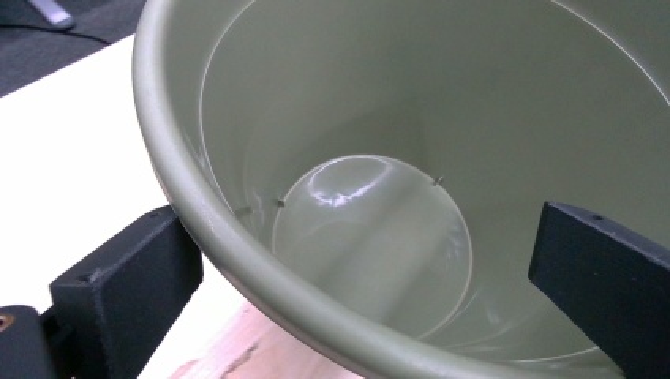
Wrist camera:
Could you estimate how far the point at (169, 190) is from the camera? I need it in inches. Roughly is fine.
3 inches
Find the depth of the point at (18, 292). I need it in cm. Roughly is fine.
24 centimeters
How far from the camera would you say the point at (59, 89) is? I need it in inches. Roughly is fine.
13 inches
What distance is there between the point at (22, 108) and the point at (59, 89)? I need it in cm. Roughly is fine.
3 centimeters
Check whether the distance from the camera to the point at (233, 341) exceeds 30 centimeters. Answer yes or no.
no
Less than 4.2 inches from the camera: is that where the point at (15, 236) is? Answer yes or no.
no
